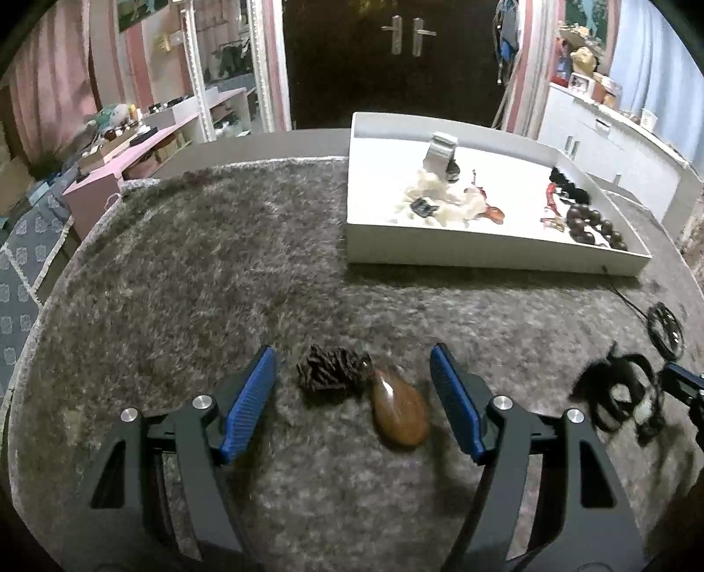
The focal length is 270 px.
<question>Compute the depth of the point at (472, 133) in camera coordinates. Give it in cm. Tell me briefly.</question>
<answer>It's 31.2 centimetres away.</answer>
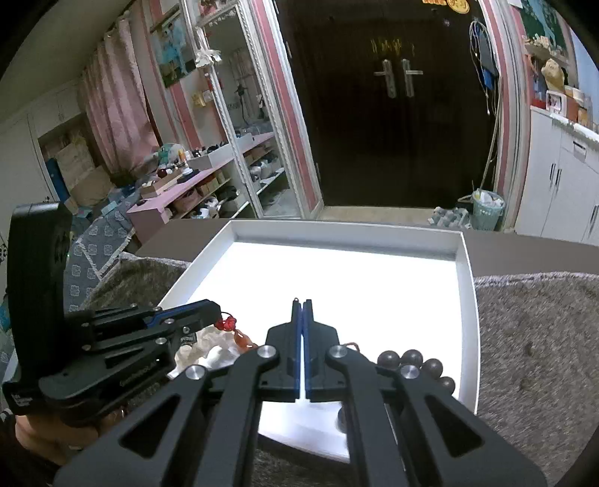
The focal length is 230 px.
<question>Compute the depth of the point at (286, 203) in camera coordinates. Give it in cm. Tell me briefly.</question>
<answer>It's 204.1 centimetres away.</answer>
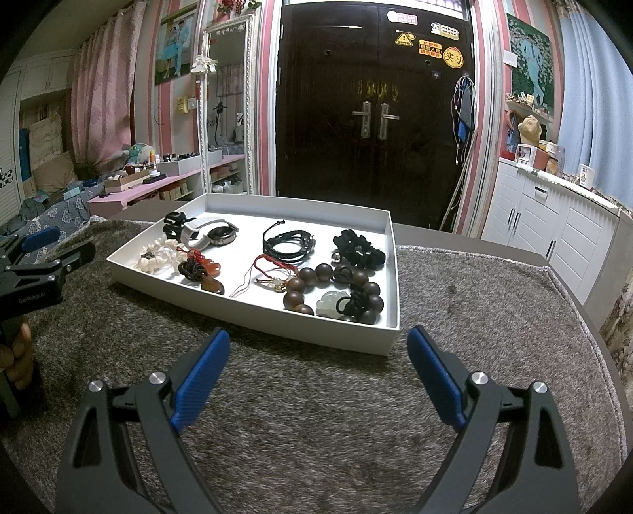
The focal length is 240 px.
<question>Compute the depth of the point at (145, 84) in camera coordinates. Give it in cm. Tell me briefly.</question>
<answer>It's 125.0 centimetres away.</answer>
